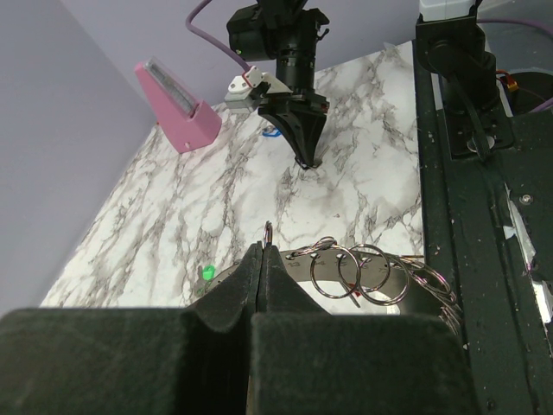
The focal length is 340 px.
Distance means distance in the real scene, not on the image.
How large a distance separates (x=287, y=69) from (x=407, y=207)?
0.243m

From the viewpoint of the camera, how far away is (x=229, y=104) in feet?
1.421

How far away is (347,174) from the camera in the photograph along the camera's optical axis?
504 mm

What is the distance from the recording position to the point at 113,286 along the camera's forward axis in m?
0.589

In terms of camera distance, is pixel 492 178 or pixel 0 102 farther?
pixel 0 102

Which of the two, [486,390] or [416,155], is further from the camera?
[416,155]

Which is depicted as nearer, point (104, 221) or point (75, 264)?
point (75, 264)

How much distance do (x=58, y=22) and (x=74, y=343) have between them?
3.270ft

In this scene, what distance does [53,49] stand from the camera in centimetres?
75.6

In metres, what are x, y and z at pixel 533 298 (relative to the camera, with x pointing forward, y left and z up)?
(0.300, -0.229, -0.078)

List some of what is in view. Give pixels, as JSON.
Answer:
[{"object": "blue key", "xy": [270, 131]}]

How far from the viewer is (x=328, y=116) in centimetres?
61.8

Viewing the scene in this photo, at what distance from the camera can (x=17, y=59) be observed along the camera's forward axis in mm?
687

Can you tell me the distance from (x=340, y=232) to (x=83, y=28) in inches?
32.94

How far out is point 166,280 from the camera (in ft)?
1.763

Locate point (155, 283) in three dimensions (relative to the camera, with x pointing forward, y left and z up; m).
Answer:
(0.544, 0.198, -0.115)

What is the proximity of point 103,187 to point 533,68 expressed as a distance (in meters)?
0.882

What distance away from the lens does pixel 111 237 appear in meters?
0.697
